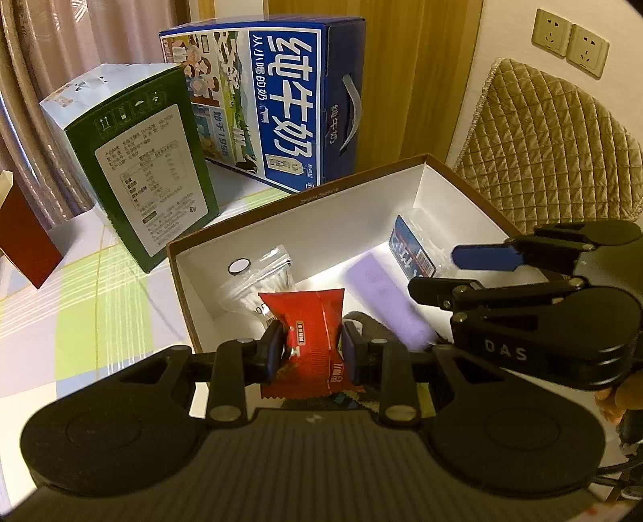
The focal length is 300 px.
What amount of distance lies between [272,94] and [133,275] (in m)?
0.266

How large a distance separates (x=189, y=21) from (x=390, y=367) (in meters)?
1.219

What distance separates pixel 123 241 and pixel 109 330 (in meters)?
0.103

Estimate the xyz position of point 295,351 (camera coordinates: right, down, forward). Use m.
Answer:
(-0.009, 0.044, 0.137)

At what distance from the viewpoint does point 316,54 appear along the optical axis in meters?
0.234

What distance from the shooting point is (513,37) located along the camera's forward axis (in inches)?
16.01

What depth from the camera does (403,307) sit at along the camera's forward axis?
0.859ft

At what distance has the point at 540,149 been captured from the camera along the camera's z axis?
448 millimetres

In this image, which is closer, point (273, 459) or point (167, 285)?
point (273, 459)

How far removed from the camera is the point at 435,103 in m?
0.595

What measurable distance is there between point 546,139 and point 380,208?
0.454 metres

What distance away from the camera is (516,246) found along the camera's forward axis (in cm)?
16.3

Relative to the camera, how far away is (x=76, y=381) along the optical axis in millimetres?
231

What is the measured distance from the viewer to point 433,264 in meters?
0.266

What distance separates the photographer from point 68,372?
236mm

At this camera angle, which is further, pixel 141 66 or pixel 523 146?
pixel 523 146

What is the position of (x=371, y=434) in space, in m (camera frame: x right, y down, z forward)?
(0.012, 0.037, 0.054)

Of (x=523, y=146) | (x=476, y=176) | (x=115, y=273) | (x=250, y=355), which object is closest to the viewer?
(x=250, y=355)

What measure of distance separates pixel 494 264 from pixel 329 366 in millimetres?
131

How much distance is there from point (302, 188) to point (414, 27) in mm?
398

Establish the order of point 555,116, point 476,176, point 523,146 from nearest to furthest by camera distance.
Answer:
point 555,116, point 523,146, point 476,176

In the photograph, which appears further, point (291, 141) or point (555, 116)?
point (555, 116)

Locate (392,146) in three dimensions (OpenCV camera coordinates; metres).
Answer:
(0.175, -0.252, 0.629)
